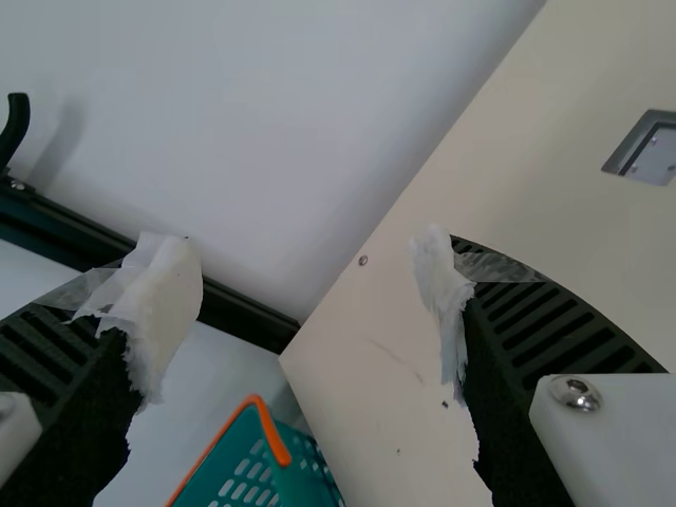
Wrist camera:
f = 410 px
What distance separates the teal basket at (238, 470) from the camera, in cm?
I'd say 49.7 centimeters.
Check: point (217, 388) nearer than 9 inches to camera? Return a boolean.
False
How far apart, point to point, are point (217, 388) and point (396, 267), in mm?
I get 316 millimeters.
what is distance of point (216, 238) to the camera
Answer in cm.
Estimated at 49.7 centimeters.
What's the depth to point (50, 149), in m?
Looks like 0.400 meters.
